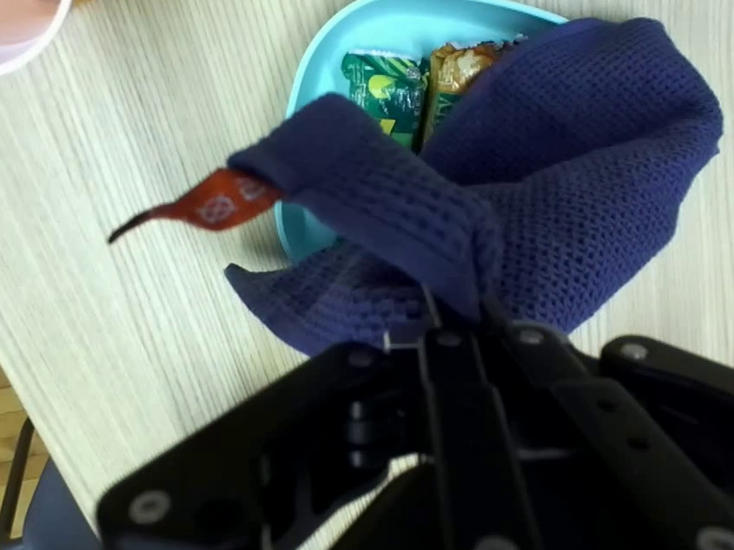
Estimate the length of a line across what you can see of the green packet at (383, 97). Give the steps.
Real size ≈ 4.0 cm
Endpoints: (349, 91), (422, 105)
Size in pixels = √((422 − 349)² + (105 − 91)²) = 74 px
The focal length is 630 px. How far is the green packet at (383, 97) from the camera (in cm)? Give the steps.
Depth = focal length × real size ÷ size in pixels = 630 × 4.0 ÷ 74 = 34.1 cm
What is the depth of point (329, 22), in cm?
32.3
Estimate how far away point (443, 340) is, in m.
0.12
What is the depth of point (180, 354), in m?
0.43
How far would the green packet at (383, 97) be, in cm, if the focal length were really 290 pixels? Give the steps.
Depth = focal length × real size ÷ size in pixels = 290 × 4.0 ÷ 74 = 15.7 cm
